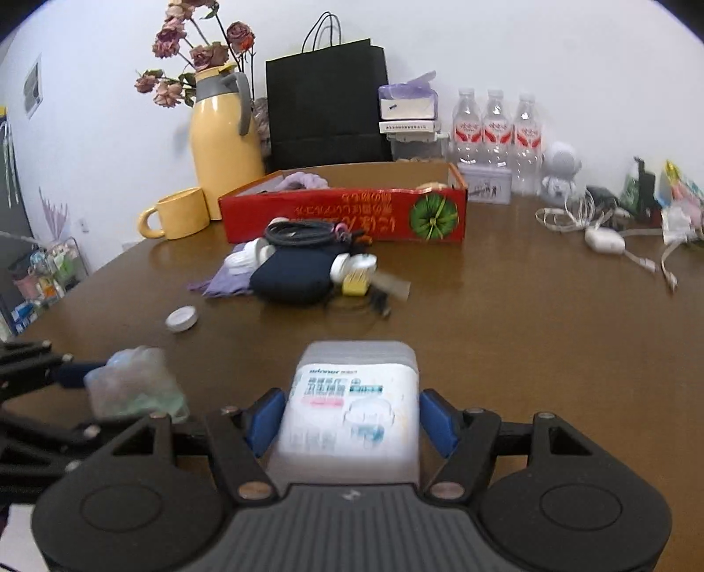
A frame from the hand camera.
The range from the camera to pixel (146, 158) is 87.3 centimeters.
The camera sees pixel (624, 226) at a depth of 41.8 centimeters.
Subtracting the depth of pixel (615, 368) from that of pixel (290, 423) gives -7.3 centimeters.
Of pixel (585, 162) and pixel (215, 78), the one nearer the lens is pixel (215, 78).
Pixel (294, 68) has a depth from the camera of 52.0 centimeters.
